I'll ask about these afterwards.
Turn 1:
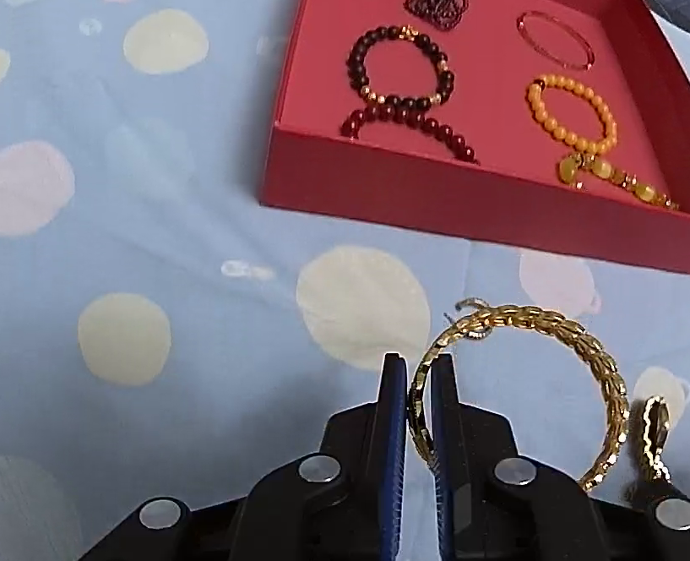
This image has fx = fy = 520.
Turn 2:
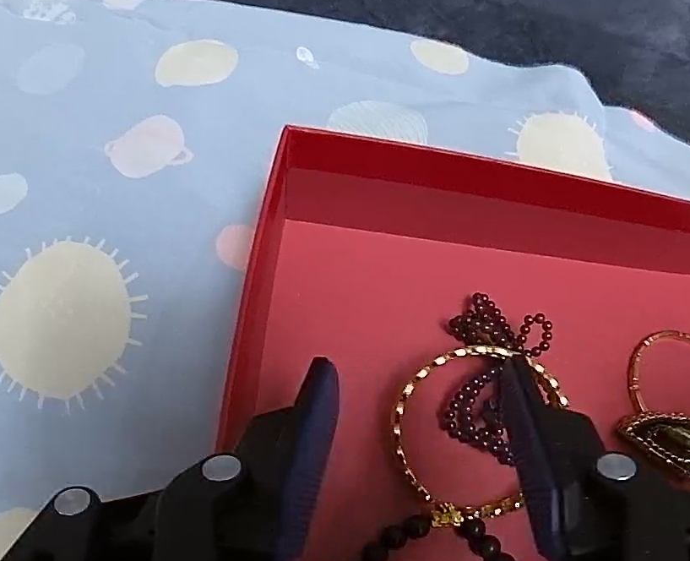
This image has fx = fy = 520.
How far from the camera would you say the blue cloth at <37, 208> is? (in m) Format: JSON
{"estimate_m": 0.191}
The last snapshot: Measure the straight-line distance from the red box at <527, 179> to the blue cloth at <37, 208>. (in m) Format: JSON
{"estimate_m": 0.195}
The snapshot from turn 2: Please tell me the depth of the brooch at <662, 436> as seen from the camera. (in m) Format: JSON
{"estimate_m": 0.160}
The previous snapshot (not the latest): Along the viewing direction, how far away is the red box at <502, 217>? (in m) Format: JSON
{"estimate_m": 0.204}
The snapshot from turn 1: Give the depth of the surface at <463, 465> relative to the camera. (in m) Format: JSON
{"estimate_m": 0.080}
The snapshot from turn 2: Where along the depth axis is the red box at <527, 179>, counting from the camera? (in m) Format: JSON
{"estimate_m": 0.168}
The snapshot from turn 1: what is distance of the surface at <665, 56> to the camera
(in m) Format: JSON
{"estimate_m": 0.277}
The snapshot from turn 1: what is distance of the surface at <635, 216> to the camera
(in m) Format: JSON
{"estimate_m": 0.196}
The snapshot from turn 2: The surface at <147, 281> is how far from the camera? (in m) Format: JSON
{"estimate_m": 0.181}
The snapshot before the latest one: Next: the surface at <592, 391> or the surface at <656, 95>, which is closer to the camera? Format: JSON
{"estimate": "surface at <592, 391>"}
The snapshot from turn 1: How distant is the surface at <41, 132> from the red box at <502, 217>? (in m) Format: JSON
{"estimate_m": 0.204}
